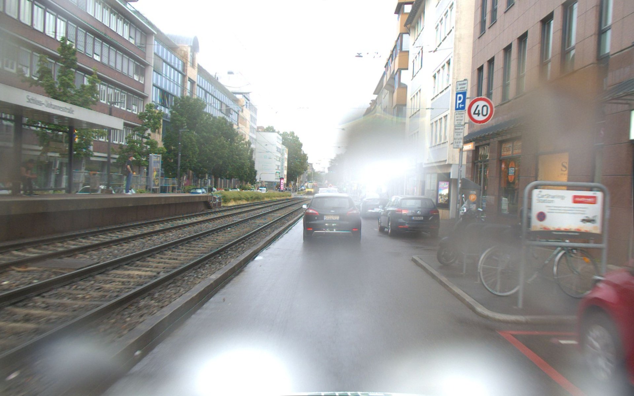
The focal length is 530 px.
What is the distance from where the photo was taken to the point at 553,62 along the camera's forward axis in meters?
15.5

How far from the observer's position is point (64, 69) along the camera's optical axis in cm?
3500

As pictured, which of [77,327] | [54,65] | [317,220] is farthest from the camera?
[54,65]

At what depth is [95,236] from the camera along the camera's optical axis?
643 inches

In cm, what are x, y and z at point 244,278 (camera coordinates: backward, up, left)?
(-933, -139, 136)

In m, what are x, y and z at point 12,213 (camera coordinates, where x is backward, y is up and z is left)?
(-13.39, -0.45, 7.79)

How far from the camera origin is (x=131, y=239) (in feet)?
50.4

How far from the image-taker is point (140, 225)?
20455 mm

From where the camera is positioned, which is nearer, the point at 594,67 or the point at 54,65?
the point at 594,67

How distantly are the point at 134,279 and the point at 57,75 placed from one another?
29659 mm

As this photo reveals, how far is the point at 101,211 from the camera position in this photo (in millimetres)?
20110

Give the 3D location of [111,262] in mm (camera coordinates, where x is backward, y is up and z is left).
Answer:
(-10219, -1237, 4044)

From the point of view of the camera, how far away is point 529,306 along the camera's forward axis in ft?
23.0

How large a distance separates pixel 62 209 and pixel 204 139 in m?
52.0

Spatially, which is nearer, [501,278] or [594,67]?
[501,278]

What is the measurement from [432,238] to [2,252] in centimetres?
1288

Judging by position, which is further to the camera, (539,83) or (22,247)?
(539,83)

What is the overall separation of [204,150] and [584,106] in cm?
6121

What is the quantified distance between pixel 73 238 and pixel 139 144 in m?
43.4

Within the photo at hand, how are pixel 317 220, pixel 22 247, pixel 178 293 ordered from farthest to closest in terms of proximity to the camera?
1. pixel 317 220
2. pixel 22 247
3. pixel 178 293

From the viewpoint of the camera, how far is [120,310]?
684cm

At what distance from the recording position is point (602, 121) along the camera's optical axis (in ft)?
42.9

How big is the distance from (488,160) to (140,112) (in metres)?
43.7
